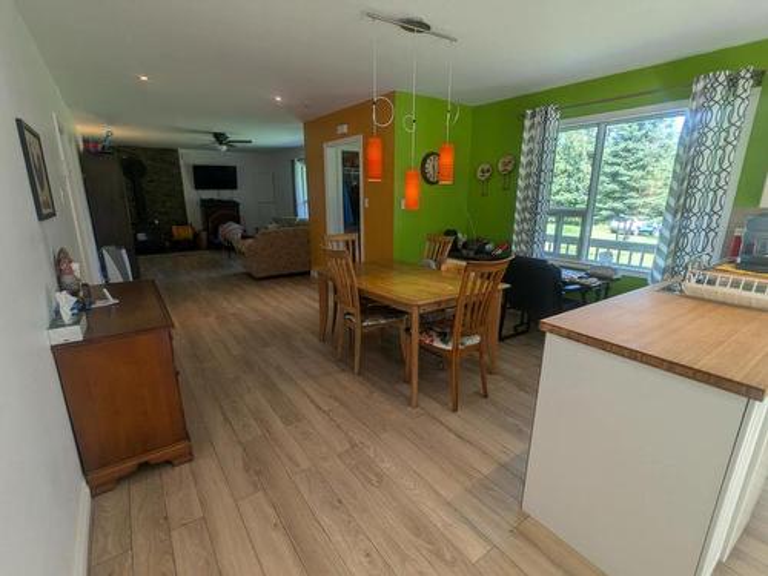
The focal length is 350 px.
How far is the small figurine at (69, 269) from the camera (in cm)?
184.7
